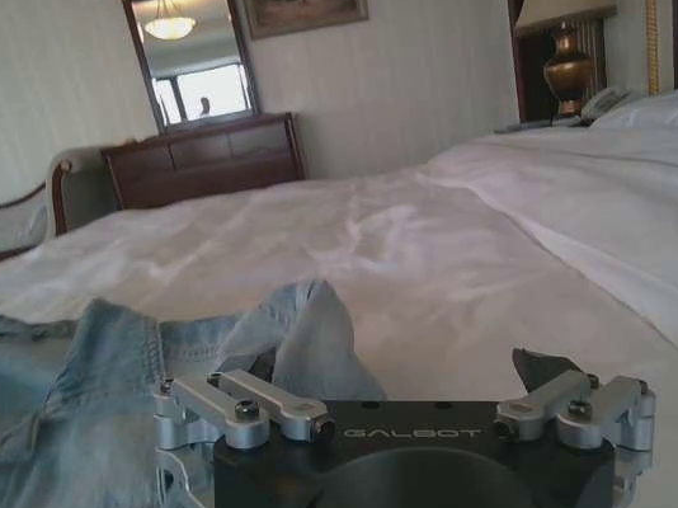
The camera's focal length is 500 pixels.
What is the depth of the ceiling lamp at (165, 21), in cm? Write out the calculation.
Actual size ≈ 22.4 cm
Edge pixels: (156, 12), (183, 37)
Apparent size = √((183 − 156)² + (37 − 12)²) = 37 px
Depth = focal length × actual size / apparent size = 500 × 22.4 / 37 = 302.7 cm
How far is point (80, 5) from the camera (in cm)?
316.0
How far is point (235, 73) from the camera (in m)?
3.31
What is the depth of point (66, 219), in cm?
278.8
